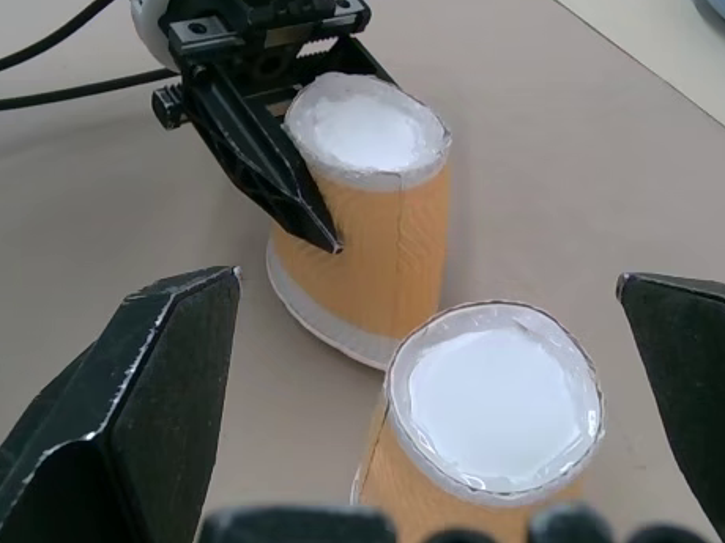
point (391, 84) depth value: 223 millimetres
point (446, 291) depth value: 261 millimetres
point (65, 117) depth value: 318 millimetres
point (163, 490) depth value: 69 millimetres
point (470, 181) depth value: 308 millimetres
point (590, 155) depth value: 325 millimetres
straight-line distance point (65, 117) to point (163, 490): 299 millimetres
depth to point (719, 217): 298 millimetres
